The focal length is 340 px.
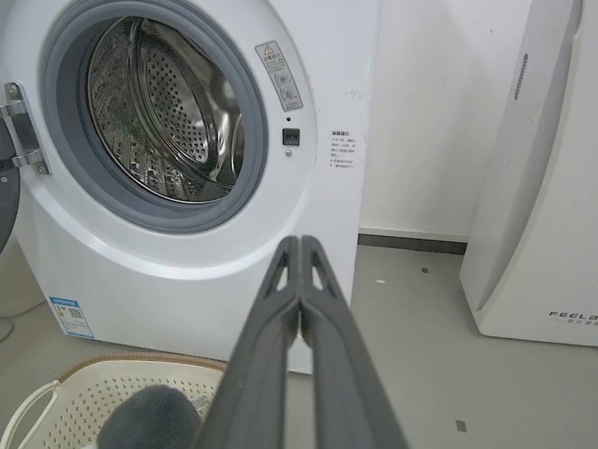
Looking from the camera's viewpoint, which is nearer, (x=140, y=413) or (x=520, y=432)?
(x=140, y=413)

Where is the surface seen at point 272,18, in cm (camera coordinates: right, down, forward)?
(-2.9, -22.8, 37.4)

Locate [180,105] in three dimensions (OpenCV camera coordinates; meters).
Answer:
(-0.291, -0.294, 0.826)

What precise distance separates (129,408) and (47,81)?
1.575ft

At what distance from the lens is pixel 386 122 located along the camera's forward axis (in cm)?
88.3

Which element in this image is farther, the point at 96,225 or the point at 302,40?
the point at 96,225

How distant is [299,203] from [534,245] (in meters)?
0.446

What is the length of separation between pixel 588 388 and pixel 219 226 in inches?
30.23

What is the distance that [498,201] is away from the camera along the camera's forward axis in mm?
688

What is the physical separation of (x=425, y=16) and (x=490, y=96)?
24.3 centimetres

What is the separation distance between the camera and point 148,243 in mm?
569

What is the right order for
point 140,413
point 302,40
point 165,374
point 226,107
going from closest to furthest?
1. point 302,40
2. point 140,413
3. point 165,374
4. point 226,107

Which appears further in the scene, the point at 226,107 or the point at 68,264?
the point at 226,107

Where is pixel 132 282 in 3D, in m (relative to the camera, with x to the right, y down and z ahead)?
(-0.299, 0.104, 0.599)

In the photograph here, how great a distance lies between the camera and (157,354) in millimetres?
531

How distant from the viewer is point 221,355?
0.663 meters

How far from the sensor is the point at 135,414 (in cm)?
47.0

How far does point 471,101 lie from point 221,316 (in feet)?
2.487

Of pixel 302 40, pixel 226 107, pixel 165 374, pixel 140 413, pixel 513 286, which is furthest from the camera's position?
pixel 226 107

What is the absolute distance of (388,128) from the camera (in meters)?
0.889

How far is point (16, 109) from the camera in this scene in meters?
0.473

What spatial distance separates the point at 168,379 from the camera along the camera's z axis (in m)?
0.544

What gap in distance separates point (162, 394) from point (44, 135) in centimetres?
43.3
